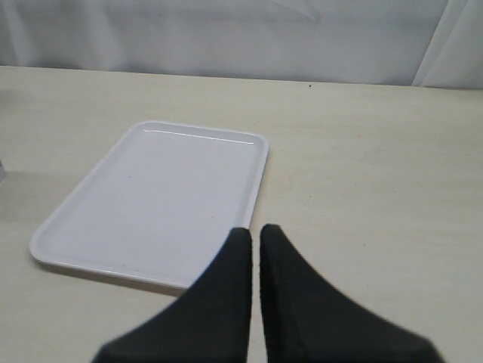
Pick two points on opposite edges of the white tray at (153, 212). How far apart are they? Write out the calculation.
True span ~ 19.6 cm
Edges: (77, 185), (250, 217)
Span in the image = sqrt((250 - 77)**2 + (217 - 185)**2) = 176 px
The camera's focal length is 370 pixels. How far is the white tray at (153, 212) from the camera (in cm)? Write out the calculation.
Distance = focal length * true span / span in the image = 370 * 19.6 / 176 = 41.2 cm
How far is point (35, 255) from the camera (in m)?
0.334
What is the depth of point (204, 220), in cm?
38.9
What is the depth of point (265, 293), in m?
0.102
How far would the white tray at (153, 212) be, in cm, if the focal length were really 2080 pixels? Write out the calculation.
Distance = focal length * true span / span in the image = 2080 * 19.6 / 176 = 231.6 cm
